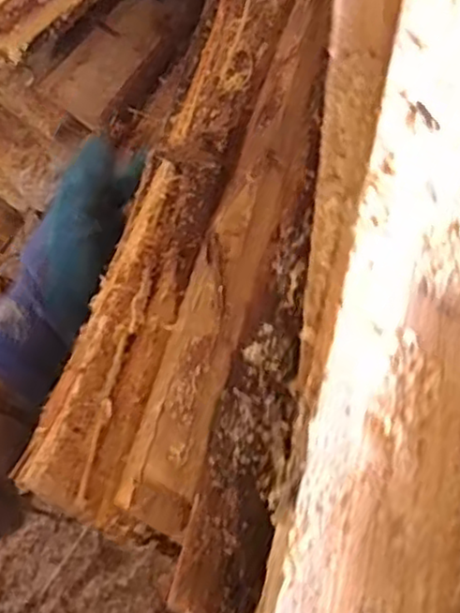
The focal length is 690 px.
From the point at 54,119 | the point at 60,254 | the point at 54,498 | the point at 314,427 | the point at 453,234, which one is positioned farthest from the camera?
the point at 54,119

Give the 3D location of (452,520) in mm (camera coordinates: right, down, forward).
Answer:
(90, 86, 304)

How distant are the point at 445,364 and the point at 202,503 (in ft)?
0.408

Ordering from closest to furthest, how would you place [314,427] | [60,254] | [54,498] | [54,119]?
[314,427]
[54,498]
[60,254]
[54,119]

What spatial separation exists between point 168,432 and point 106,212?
180 mm

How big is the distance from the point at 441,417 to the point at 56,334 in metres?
0.207

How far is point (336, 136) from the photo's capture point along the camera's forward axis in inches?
13.74

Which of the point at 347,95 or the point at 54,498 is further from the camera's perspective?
the point at 347,95

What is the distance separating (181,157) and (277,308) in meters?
0.108

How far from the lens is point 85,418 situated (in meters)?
0.328

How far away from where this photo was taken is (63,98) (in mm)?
490

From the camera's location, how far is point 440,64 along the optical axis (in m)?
0.379

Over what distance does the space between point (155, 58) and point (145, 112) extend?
0.170ft

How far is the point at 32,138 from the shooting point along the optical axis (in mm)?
581

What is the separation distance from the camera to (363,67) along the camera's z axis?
0.370 m

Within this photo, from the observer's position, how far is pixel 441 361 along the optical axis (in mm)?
323

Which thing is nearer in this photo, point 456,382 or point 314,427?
point 314,427

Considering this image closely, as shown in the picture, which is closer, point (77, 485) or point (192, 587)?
point (192, 587)

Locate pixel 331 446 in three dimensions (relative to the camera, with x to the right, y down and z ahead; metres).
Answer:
(0.039, 0.053, 0.282)

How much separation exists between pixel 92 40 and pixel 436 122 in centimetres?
28.1

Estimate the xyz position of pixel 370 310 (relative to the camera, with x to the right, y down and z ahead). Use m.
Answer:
(0.061, 0.001, 0.309)

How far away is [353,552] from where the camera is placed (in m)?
0.277

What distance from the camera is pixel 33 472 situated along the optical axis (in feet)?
1.037
